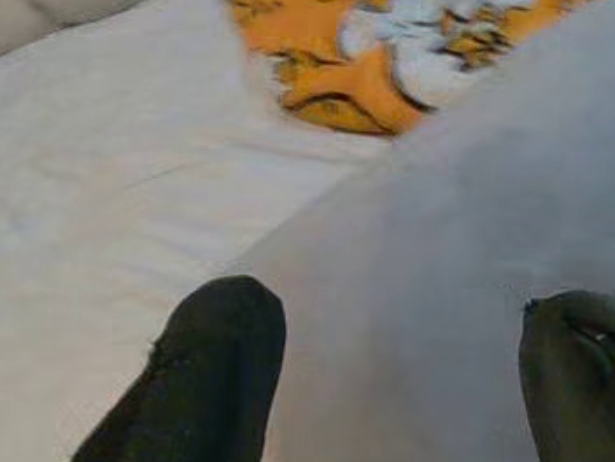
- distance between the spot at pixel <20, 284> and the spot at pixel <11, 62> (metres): 0.521
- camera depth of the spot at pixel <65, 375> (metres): 0.432
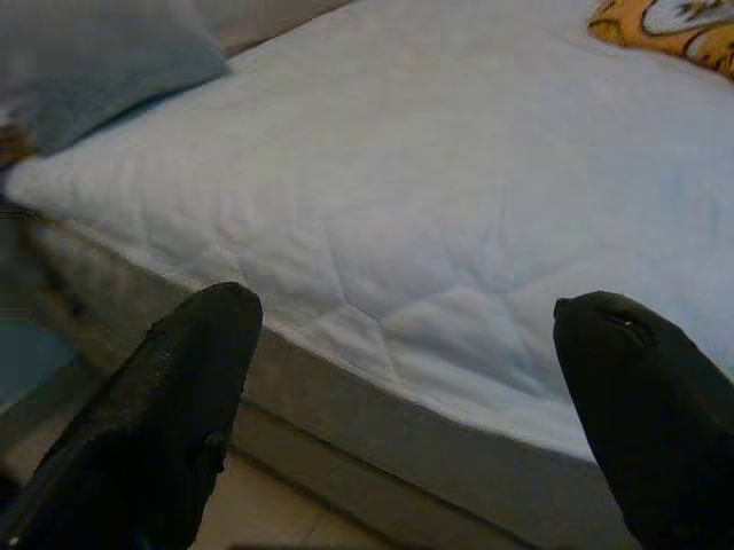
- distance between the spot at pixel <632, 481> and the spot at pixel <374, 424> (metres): 0.334
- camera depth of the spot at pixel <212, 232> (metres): 0.450
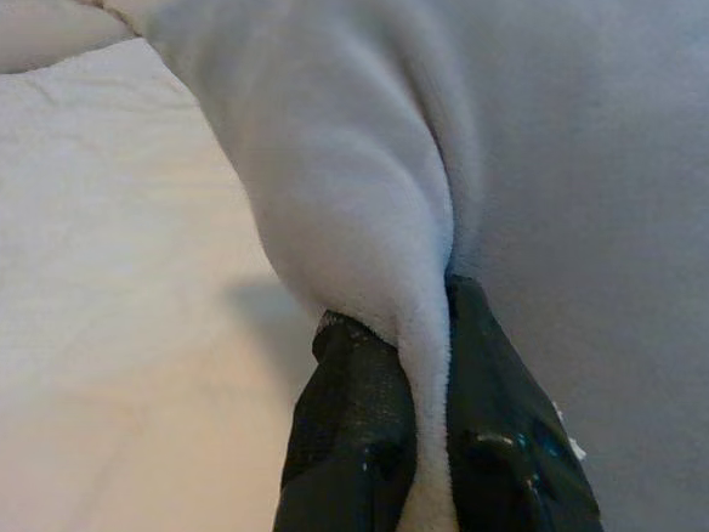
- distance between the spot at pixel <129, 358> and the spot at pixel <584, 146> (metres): 0.270
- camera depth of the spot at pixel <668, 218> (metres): 0.092
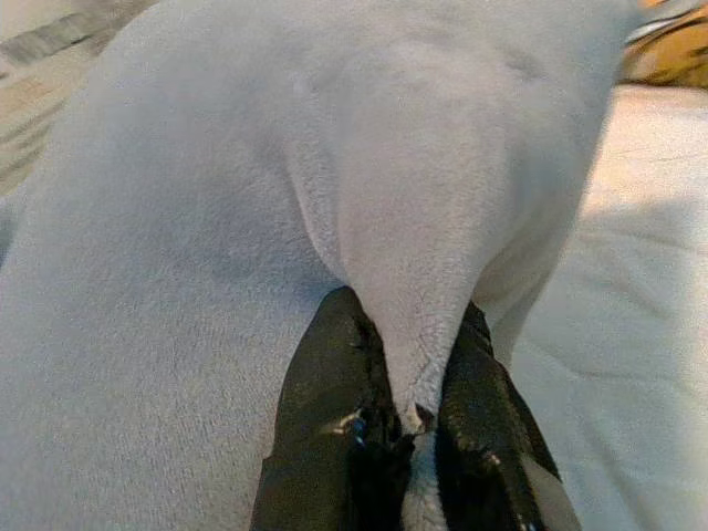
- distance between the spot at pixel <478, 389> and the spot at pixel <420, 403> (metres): 0.008
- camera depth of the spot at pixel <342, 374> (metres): 0.063
